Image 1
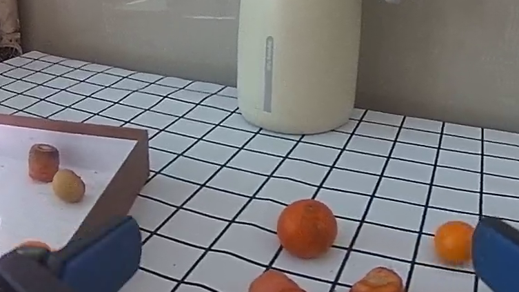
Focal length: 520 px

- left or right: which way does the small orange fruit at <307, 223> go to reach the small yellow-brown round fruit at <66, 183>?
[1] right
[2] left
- 2
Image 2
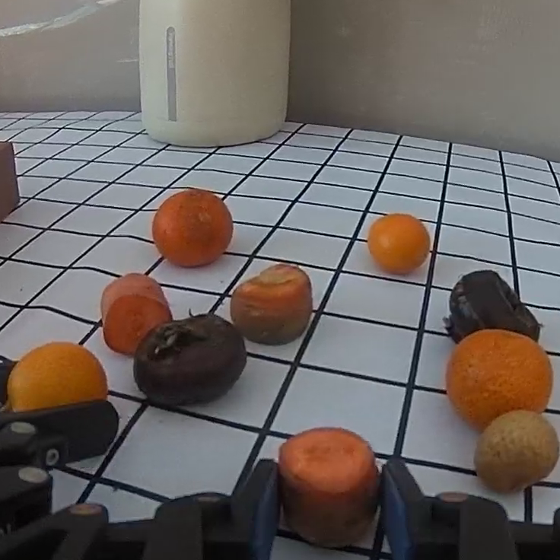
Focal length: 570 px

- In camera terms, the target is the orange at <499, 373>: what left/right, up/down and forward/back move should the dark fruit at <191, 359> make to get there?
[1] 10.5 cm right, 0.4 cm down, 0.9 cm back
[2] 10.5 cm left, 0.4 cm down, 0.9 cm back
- 1
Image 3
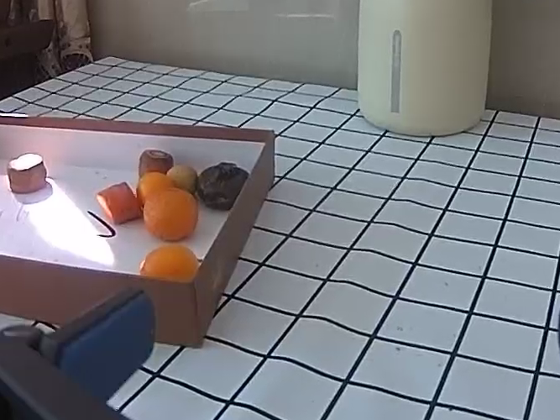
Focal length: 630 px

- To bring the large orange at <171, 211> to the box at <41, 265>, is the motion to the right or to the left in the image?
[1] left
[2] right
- 1
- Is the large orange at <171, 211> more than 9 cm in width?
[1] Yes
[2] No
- 2
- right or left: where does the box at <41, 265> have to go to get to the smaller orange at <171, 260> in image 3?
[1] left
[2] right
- 2
